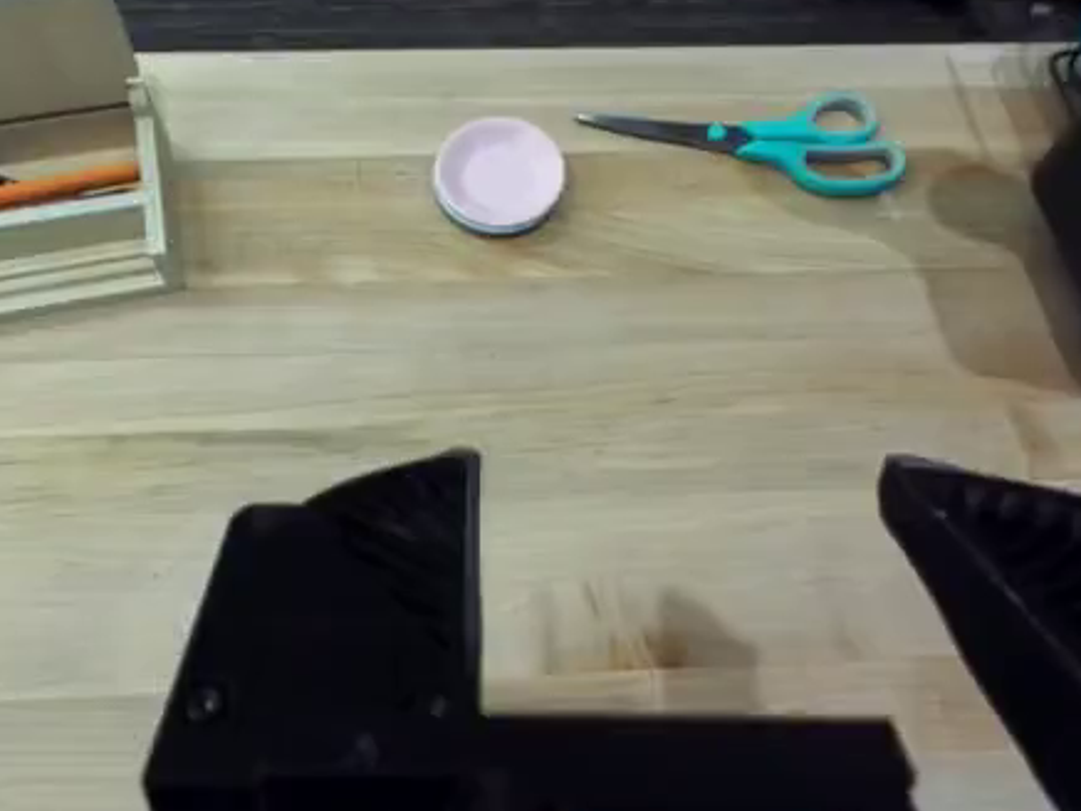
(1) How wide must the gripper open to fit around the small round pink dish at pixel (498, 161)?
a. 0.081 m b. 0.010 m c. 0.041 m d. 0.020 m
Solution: a
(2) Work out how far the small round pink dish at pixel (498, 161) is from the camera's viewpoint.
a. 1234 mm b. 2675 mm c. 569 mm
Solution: c
